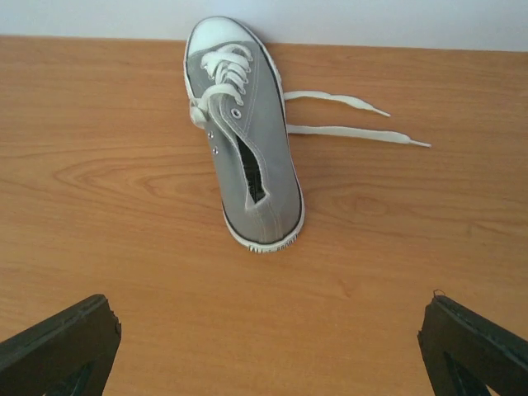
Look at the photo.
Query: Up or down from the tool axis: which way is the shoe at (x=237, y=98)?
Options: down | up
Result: up
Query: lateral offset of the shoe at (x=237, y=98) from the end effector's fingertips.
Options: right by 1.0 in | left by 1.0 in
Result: left by 1.0 in
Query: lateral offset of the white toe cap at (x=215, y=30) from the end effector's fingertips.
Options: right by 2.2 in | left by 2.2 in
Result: left by 2.2 in
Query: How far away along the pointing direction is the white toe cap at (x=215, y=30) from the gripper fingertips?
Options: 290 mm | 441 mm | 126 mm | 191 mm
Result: 290 mm
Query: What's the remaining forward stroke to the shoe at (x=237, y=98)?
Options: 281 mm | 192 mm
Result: 192 mm
